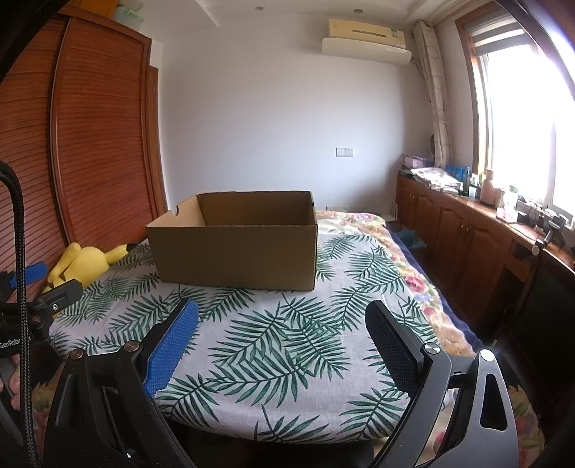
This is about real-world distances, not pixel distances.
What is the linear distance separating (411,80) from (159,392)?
278.7cm

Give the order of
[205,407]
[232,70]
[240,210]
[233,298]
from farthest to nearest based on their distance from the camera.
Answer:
1. [232,70]
2. [240,210]
3. [233,298]
4. [205,407]

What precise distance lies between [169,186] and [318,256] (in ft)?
7.650

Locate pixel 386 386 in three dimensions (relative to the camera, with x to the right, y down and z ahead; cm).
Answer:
(12.3, 17.1, 19.5)

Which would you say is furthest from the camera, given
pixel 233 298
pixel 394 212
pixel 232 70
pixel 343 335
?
pixel 394 212

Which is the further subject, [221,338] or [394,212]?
[394,212]

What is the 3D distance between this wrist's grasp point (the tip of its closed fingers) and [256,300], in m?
0.245

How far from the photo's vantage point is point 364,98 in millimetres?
1765

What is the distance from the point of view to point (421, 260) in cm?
156.9

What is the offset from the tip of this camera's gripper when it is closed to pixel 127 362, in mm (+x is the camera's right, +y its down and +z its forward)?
(-58, 9, -72)

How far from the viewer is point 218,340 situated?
0.917 ft

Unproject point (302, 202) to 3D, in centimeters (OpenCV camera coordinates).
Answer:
(5.3, -9.1, 54.7)

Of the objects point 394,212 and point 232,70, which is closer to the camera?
point 232,70

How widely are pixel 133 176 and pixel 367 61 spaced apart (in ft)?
7.609

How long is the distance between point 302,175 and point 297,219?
1.704 meters

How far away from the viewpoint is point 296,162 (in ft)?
6.911

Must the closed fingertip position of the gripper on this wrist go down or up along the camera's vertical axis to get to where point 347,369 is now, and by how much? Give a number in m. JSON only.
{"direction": "down", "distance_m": 0.122}

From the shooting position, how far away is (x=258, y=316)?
32.6 cm

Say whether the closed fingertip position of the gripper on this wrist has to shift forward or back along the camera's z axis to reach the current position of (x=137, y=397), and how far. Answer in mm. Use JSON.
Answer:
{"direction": "back", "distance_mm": 85}

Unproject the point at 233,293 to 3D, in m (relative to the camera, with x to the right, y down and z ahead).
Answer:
(-0.085, 0.097, 0.378)

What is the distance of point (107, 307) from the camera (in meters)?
0.315

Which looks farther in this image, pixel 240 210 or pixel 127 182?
pixel 127 182

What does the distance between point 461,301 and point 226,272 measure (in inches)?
59.48

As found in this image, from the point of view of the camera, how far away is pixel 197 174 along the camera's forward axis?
2194 mm

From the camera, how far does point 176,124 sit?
196.1 centimetres

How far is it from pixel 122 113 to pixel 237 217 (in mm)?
1061

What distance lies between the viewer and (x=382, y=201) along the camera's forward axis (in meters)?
2.201
